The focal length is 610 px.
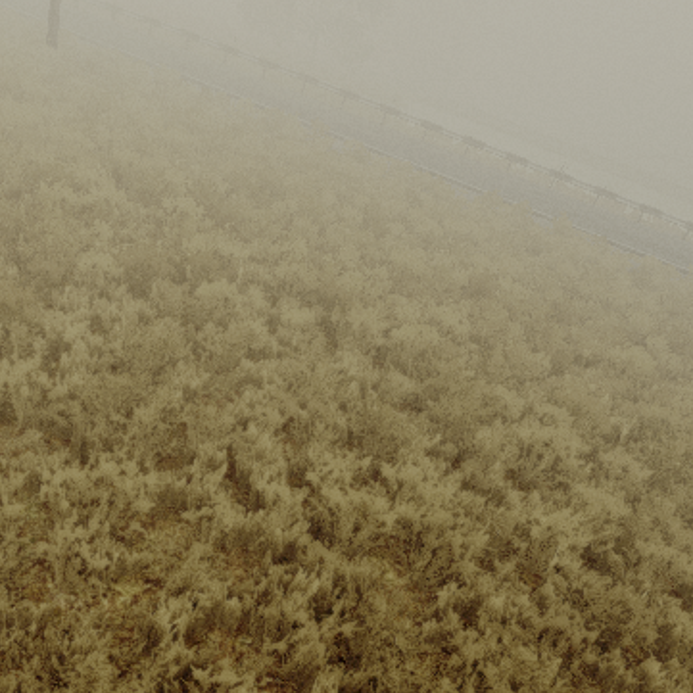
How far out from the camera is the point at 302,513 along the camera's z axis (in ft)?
15.7

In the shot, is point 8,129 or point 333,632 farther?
point 8,129

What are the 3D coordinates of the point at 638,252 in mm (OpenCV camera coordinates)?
(9481, -3046, 20204)

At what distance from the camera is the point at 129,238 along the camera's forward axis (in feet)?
27.4

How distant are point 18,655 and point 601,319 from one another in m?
11.0

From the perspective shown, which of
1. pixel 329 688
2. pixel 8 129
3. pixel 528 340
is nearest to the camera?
pixel 329 688

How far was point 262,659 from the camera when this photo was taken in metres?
3.54

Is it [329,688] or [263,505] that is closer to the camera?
[329,688]

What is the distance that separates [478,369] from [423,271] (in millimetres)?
2843

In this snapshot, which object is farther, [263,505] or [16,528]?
[263,505]

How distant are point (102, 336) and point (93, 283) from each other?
1.43 m

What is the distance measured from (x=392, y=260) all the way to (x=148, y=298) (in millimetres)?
4392

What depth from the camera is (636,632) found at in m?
4.59

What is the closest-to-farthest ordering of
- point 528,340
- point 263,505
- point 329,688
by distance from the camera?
point 329,688, point 263,505, point 528,340

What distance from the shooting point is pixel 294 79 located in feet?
101

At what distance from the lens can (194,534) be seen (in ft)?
14.9

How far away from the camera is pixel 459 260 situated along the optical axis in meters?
12.1

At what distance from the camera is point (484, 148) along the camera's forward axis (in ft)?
89.2

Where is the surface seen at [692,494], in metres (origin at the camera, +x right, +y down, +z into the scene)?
(3.85, 1.65, 6.85)

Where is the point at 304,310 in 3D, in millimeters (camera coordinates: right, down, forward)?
(-516, -435, 7415)
